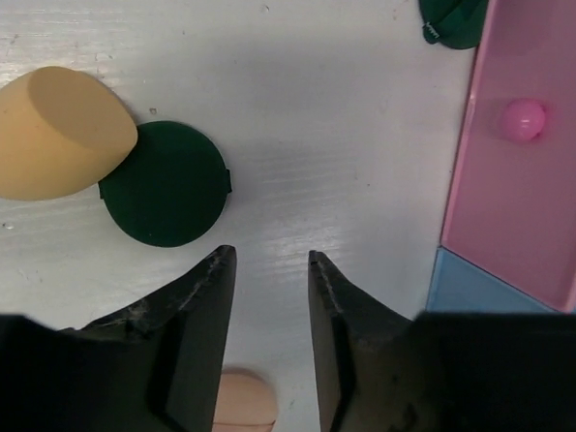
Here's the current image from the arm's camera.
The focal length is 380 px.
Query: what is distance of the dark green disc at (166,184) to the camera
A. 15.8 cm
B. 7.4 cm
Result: A
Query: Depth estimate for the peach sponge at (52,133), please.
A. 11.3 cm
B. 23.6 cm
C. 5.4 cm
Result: A
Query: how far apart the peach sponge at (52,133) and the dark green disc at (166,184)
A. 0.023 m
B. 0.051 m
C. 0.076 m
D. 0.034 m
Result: B
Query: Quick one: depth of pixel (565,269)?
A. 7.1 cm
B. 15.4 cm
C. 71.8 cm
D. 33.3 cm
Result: B
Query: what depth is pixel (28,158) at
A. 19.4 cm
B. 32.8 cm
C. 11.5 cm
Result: C
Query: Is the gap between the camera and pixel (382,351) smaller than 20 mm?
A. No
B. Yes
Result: A
